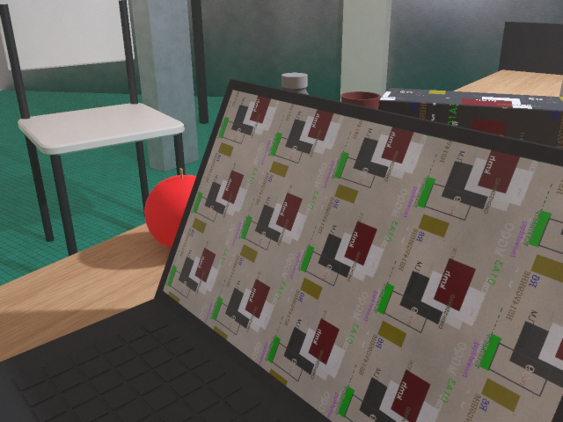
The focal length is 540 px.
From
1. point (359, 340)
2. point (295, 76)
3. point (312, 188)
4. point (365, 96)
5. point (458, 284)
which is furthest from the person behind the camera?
point (365, 96)

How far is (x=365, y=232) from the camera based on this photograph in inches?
13.02

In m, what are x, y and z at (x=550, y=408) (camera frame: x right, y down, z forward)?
(0.121, 0.089, 0.246)

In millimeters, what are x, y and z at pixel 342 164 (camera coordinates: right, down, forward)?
(40, -30, 352)

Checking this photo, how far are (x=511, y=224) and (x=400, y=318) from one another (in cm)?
7.9

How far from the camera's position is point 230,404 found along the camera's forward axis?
1.135 ft

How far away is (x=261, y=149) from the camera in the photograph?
0.41 m

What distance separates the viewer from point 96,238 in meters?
2.03

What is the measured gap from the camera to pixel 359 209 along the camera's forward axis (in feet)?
1.11

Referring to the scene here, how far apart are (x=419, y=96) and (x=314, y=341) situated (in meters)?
0.26

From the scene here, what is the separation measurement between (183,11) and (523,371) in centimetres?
257.4

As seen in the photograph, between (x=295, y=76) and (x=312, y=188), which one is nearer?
(x=312, y=188)

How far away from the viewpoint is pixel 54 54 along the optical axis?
71.76 inches

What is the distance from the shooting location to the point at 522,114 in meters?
0.44

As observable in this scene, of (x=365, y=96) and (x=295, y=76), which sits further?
(x=365, y=96)

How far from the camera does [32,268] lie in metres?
1.83

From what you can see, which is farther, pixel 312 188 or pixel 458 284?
pixel 312 188

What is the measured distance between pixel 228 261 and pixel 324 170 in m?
0.10

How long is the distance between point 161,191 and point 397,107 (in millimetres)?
239

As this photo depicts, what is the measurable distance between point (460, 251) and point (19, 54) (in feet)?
6.00

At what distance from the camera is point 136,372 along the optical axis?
1.231 feet

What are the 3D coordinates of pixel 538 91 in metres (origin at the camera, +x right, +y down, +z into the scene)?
(0.613, -0.284, 1.297)

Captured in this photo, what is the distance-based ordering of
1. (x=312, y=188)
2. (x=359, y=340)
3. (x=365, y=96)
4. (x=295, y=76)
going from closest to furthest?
(x=359, y=340)
(x=312, y=188)
(x=295, y=76)
(x=365, y=96)
